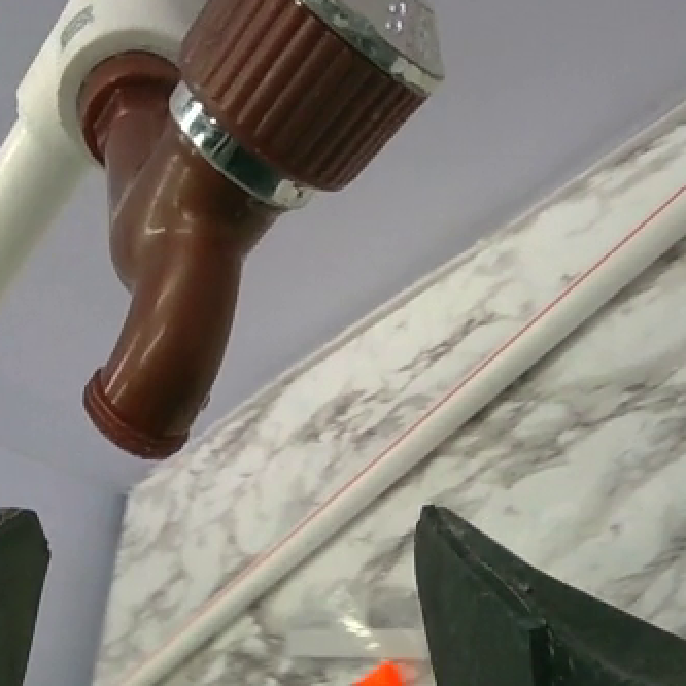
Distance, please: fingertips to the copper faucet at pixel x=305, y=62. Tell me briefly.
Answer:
Right now, the copper faucet at pixel x=305, y=62 is 80 mm from the gripper tips.
